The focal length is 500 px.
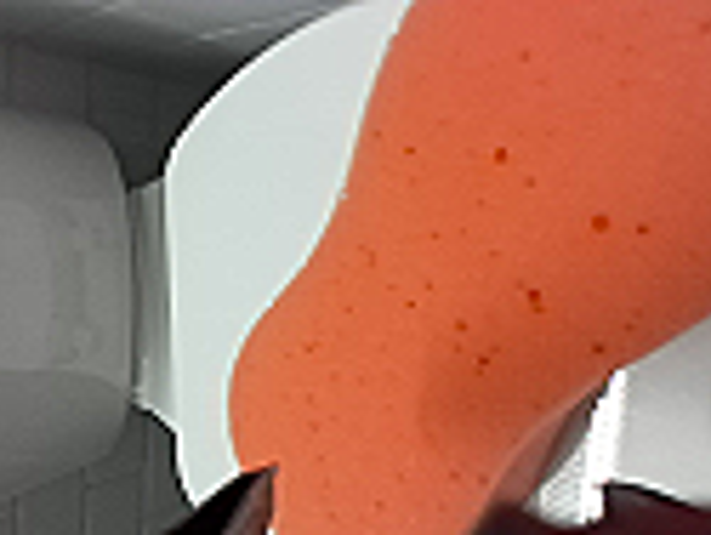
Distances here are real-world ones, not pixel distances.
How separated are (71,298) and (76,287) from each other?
0.01m

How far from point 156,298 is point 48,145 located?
6.50 inches

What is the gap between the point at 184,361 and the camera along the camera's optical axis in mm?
382

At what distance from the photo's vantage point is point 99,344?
0.45 meters

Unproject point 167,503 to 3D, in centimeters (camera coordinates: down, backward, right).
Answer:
(35.3, -73.4, -28.0)

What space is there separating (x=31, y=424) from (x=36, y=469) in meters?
0.06

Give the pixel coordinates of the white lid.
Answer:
(258, 202)

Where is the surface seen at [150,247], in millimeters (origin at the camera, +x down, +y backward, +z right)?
(-19, -462, -191)

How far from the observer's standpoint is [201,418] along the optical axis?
369 mm

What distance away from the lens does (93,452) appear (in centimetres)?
48.7

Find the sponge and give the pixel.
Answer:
(526, 287)

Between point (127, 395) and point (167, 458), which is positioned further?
point (167, 458)

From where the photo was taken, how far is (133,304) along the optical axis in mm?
475

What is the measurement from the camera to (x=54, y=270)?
42.2cm

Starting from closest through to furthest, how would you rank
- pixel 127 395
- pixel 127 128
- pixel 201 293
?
1. pixel 201 293
2. pixel 127 395
3. pixel 127 128

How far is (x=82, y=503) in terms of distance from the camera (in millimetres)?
633

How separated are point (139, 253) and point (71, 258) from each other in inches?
2.38

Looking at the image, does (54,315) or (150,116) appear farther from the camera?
(150,116)

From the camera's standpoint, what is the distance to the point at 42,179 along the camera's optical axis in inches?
16.74
